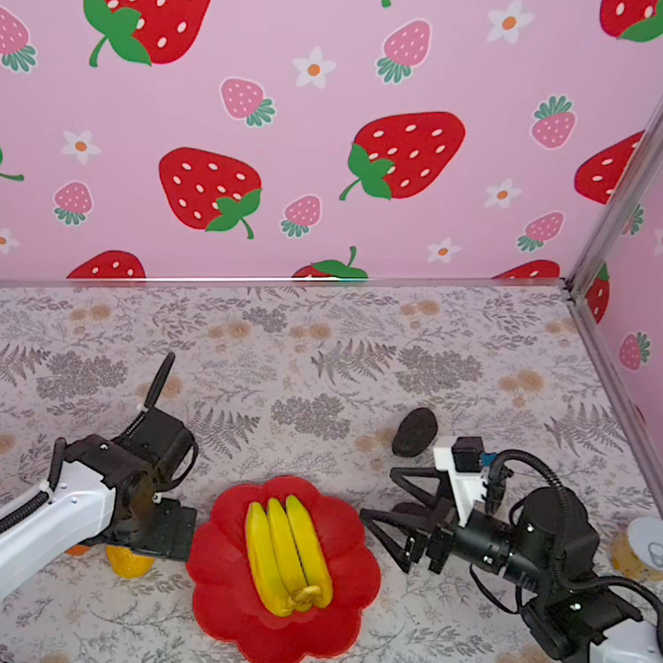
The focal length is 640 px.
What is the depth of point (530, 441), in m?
1.023
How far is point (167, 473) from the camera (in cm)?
71.1
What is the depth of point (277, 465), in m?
0.997
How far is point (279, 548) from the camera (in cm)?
87.7
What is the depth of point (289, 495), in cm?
91.8
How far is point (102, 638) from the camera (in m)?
0.837
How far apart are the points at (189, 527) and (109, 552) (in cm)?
15.1
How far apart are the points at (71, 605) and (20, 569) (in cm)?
39.3
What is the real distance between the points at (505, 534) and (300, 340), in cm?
54.2
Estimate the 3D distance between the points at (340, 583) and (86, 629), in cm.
33.9
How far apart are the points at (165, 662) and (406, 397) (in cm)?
55.3
